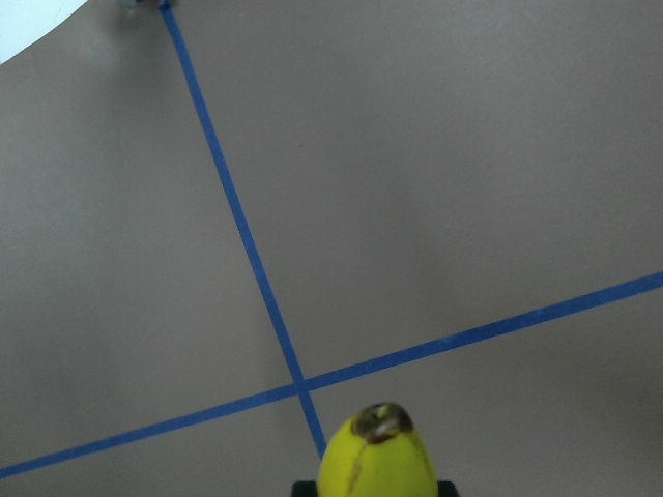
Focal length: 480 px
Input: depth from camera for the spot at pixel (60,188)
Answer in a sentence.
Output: The z-distance from the camera to the spot at pixel (60,188) is 46.8 cm.
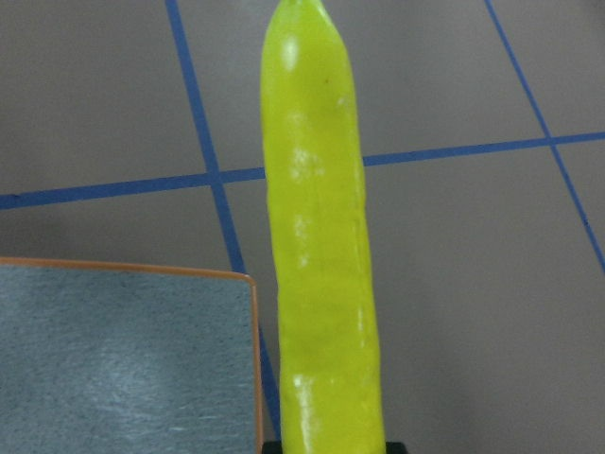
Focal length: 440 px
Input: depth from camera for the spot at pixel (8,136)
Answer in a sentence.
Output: The z-distance from the camera to the spot at pixel (8,136) is 30.2 cm.
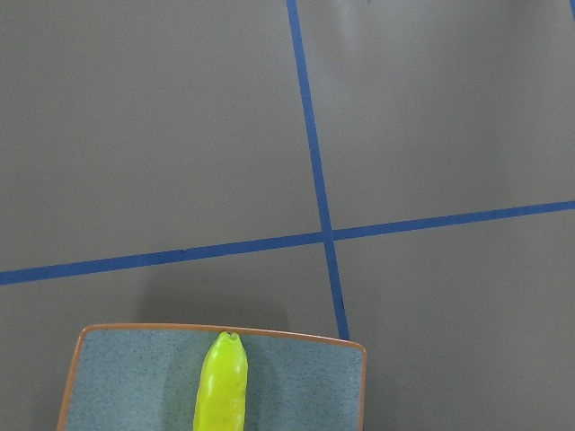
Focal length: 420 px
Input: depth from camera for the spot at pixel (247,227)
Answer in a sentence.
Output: The z-distance from the camera to the spot at pixel (247,227) is 38.1 cm.
